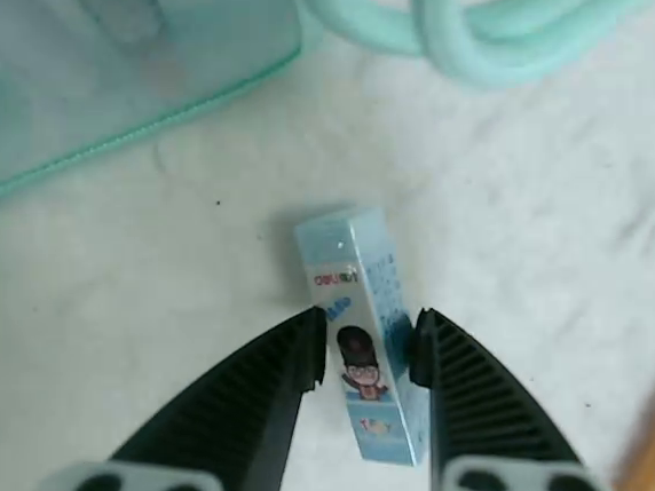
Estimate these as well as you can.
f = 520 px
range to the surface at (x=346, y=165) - 153 millimetres
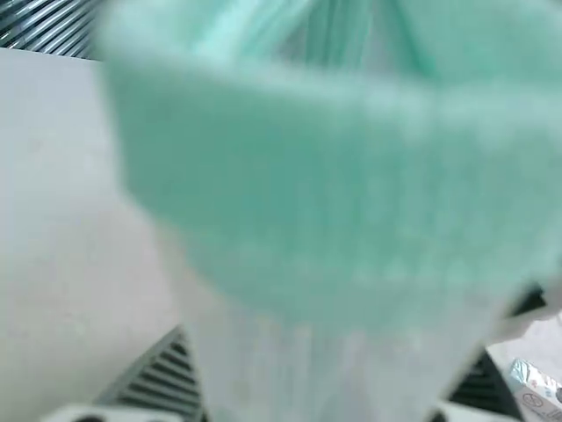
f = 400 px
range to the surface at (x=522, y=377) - 228 millimetres
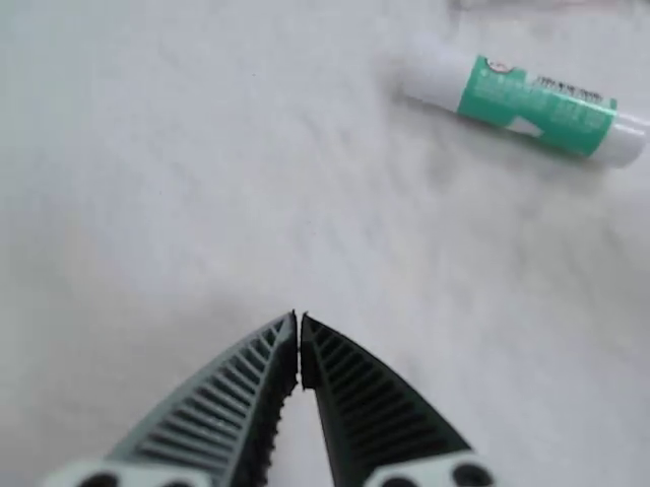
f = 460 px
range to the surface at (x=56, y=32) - 220 millimetres
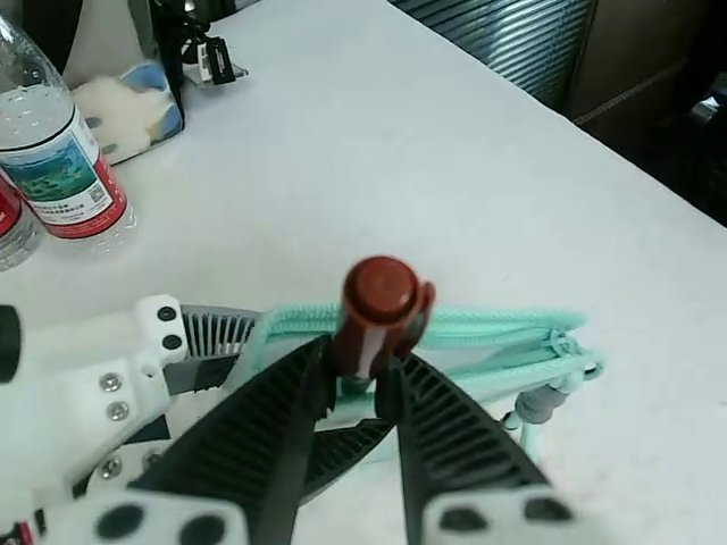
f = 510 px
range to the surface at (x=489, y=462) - 91 millimetres
